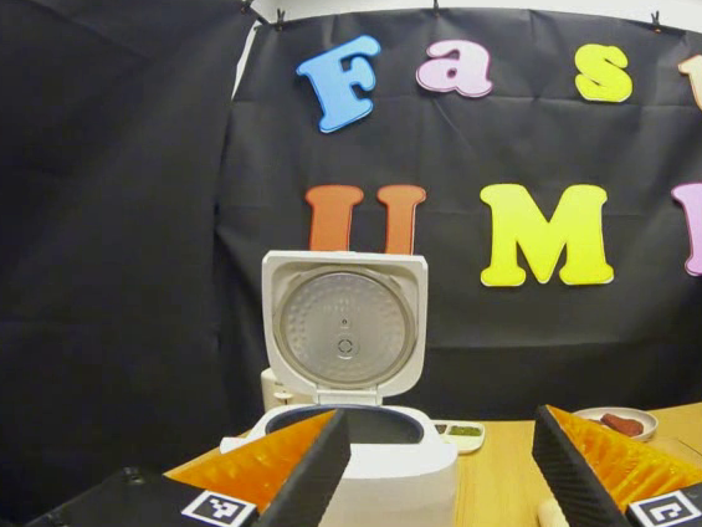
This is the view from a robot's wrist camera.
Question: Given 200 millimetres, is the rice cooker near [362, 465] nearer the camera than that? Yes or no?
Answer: no

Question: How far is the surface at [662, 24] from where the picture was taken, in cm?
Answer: 82.8 centimetres

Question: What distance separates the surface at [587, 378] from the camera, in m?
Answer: 0.821 metres

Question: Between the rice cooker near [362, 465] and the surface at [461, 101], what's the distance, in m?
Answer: 1.033 metres

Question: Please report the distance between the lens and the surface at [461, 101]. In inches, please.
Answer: 39.0 inches

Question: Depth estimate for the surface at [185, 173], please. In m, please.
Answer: 0.971 metres

